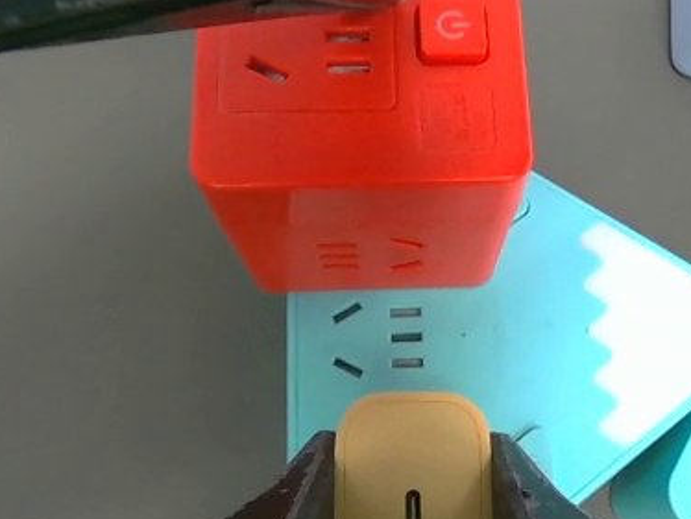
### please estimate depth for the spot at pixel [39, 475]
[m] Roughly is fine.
about 0.19 m

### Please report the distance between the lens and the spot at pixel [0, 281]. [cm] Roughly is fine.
about 20 cm

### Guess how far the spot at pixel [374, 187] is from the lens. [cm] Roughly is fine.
about 12 cm

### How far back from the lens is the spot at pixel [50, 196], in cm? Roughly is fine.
about 21 cm

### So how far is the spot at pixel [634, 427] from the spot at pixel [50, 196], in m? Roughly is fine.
about 0.17 m

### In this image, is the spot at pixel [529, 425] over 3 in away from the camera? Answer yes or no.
yes

